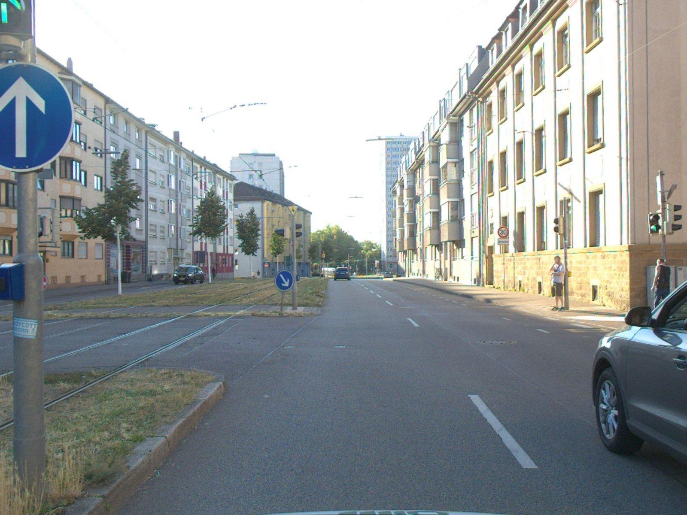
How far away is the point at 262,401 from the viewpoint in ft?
24.9

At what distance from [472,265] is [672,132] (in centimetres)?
2467

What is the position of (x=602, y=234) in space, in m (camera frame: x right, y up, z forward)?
(9.27, 0.78, 24.63)

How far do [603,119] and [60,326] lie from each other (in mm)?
18351

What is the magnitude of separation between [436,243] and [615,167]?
3716 cm

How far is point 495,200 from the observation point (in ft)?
129

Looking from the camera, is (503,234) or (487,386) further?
(503,234)

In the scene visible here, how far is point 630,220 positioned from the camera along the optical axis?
21.8 meters

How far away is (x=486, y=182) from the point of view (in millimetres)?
41938

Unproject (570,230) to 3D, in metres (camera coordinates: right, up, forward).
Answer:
(9.25, 1.05, 28.04)

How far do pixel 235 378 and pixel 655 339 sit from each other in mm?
5499

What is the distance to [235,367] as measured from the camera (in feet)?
32.8

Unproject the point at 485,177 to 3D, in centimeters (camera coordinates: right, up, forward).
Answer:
(864, 465, 4197)

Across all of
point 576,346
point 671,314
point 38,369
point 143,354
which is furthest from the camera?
point 576,346

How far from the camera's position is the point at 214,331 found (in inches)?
614

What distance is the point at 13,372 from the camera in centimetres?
932

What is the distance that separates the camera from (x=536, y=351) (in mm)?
12024

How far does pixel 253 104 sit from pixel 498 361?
11.7m

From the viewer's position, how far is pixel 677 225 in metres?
21.6

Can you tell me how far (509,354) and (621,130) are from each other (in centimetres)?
1352

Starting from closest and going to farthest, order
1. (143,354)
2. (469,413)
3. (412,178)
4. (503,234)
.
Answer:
(469,413) < (143,354) < (503,234) < (412,178)

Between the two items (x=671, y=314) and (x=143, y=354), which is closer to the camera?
(x=671, y=314)

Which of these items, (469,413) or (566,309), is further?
(566,309)
